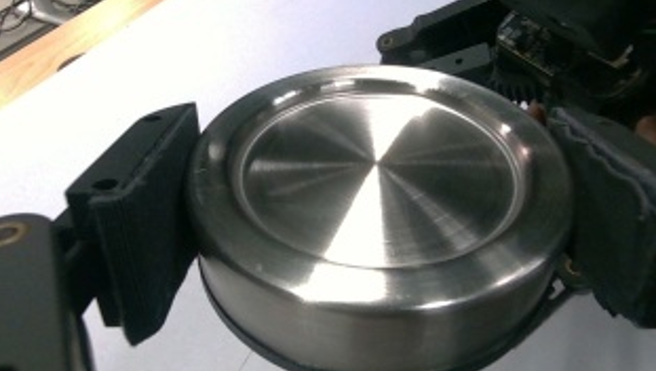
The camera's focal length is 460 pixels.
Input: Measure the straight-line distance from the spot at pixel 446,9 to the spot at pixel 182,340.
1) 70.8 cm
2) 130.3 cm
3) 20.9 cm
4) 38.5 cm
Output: 3) 20.9 cm
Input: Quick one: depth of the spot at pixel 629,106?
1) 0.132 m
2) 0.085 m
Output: 1) 0.132 m
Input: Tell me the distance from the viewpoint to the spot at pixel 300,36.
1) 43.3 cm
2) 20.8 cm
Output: 1) 43.3 cm
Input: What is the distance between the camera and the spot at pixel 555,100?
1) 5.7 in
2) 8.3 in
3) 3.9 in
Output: 1) 5.7 in
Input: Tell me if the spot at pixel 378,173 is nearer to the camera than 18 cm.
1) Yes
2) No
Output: 1) Yes
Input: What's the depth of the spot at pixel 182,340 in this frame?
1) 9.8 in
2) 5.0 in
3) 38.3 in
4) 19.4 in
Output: 1) 9.8 in
